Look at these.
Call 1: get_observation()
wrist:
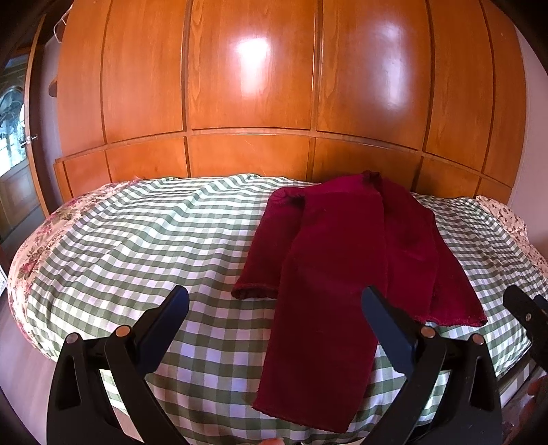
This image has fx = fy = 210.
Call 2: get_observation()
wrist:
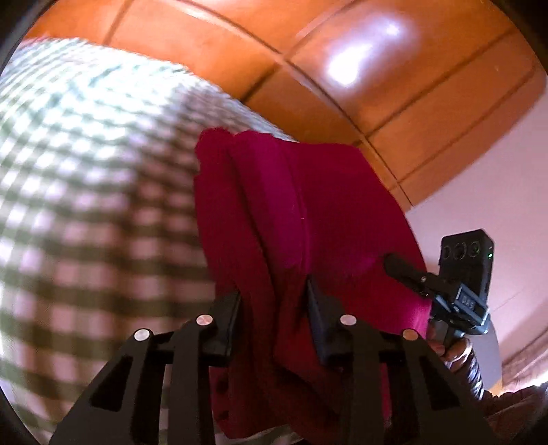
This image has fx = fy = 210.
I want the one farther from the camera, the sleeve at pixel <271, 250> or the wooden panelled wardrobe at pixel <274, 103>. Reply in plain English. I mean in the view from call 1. Of the two, the sleeve at pixel <271, 250> and the wooden panelled wardrobe at pixel <274, 103>, the farther is the wooden panelled wardrobe.
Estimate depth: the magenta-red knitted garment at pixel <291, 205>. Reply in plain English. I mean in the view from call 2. The magenta-red knitted garment at pixel <291, 205> lies at roughly 5.4 inches from the camera.
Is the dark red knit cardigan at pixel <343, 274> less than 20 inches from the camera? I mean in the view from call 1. Yep.
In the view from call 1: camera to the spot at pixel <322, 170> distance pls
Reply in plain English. Measured from the camera, the spot at pixel <322, 170> is 25.1 inches away.
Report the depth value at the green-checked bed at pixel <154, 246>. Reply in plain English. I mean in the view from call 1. The camera is separated from the green-checked bed at pixel <154, 246> by 12.9 inches.
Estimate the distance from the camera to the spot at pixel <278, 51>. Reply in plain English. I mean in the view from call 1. The depth of the spot at pixel <278, 51> is 17.4 inches.
